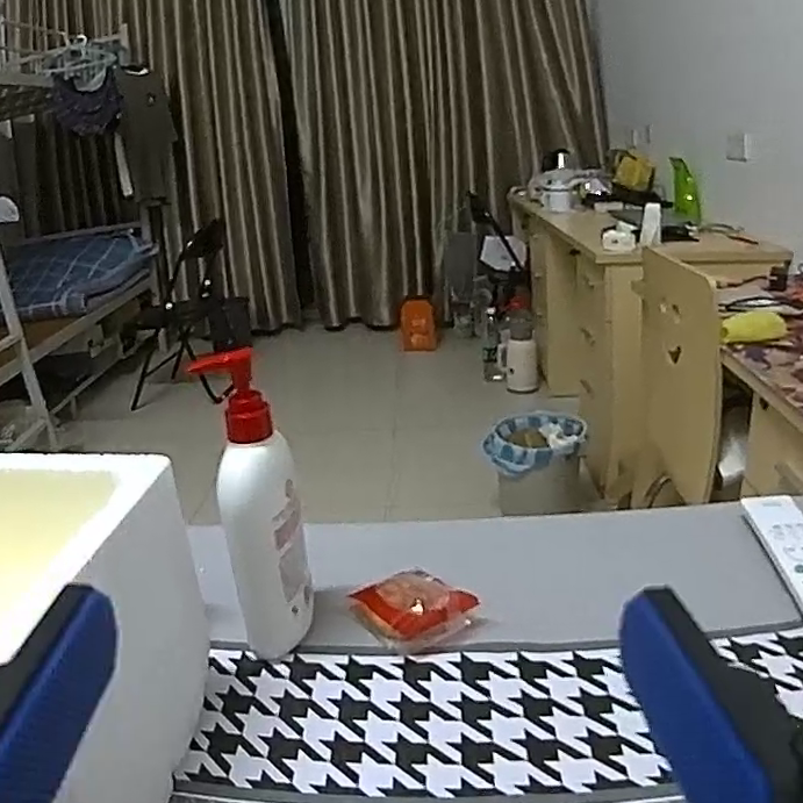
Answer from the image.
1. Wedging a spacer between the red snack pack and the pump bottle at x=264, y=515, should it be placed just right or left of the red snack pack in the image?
left
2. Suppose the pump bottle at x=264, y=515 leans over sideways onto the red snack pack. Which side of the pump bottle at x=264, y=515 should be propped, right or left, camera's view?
right
